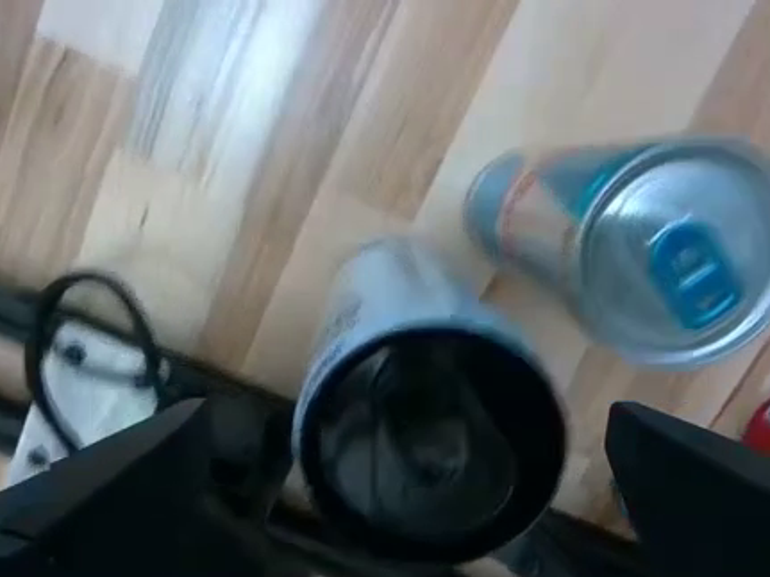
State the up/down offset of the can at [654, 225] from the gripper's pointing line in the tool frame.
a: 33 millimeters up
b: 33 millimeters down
a: 33 millimeters up
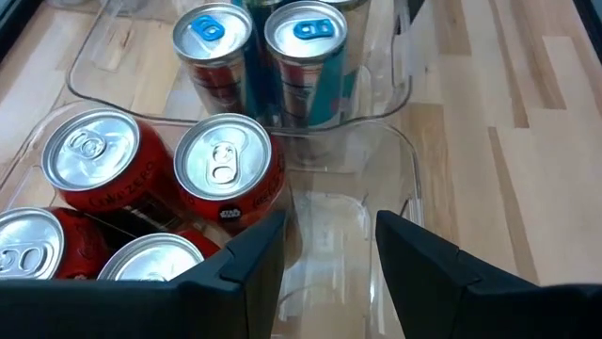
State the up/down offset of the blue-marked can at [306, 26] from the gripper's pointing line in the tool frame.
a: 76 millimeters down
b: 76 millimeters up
b: 76 millimeters up
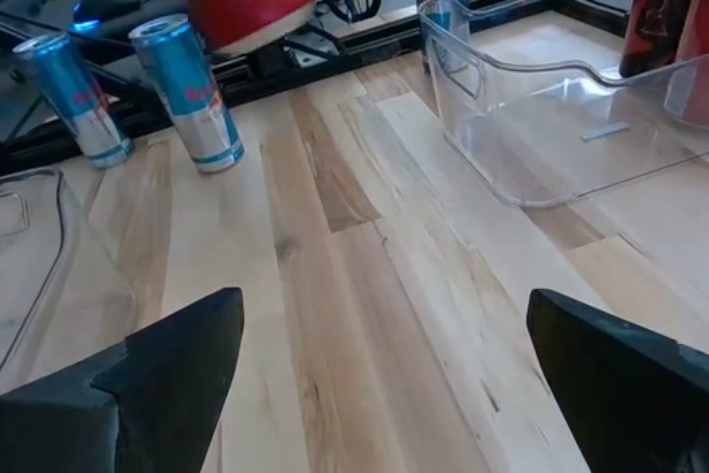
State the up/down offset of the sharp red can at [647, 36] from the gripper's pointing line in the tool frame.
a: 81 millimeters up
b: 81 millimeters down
a: 81 millimeters up
